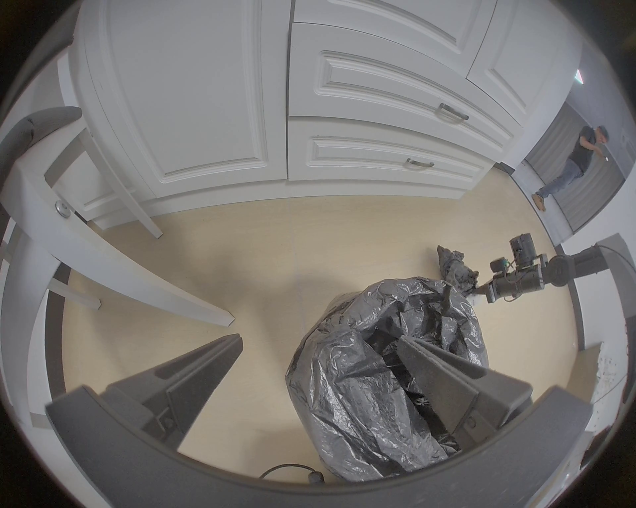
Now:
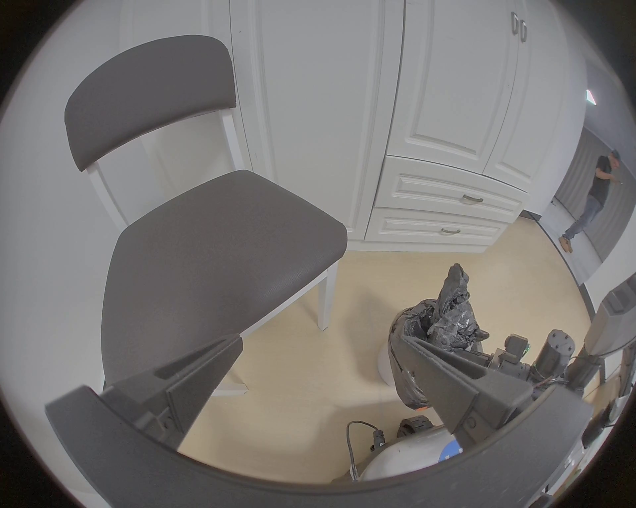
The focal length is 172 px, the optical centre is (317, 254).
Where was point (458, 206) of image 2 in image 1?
[433, 122]
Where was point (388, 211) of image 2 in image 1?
[315, 124]
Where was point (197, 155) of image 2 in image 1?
out of view
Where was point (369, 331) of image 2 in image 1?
[300, 320]
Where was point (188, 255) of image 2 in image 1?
out of view
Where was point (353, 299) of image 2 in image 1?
[273, 271]
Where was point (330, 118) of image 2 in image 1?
out of view
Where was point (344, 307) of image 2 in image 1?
[260, 285]
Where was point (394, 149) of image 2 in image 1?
[307, 14]
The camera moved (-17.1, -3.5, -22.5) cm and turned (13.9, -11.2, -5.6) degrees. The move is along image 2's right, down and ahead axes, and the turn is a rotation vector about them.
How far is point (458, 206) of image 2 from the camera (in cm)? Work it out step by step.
In image 1: (433, 122)
Lens distortion: too large to triangulate
Depth by eye ≈ 53.8 cm
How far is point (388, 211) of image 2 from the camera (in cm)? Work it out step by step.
In image 1: (315, 124)
Lens distortion: too large to triangulate
Depth by eye ≈ 59.5 cm
